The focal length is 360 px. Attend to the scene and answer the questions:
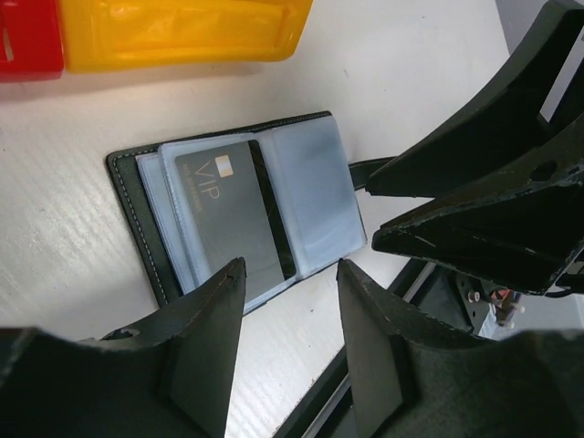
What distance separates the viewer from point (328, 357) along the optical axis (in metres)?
0.25

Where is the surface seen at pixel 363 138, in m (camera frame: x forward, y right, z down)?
(0.288, 0.056, -0.070)

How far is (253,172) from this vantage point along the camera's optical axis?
20.5cm

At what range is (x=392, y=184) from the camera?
211 mm

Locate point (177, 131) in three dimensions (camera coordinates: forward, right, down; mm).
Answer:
(187, -61, -49)

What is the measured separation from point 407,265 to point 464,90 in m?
0.23

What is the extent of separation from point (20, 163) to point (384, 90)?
0.883ft

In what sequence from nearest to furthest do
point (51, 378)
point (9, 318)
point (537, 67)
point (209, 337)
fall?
point (51, 378), point (209, 337), point (9, 318), point (537, 67)

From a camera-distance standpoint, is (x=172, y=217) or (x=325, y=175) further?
(x=325, y=175)

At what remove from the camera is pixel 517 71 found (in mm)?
167

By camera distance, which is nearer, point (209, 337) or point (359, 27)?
point (209, 337)

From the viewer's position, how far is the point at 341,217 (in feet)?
0.83

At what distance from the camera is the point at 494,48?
48.2cm

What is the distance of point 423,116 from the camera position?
351 mm

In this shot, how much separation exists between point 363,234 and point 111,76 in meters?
0.19

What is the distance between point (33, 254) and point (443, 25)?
43.2 cm

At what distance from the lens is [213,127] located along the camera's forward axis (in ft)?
0.66

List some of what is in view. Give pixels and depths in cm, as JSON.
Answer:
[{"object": "card holder", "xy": [310, 196], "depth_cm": 23.6}]
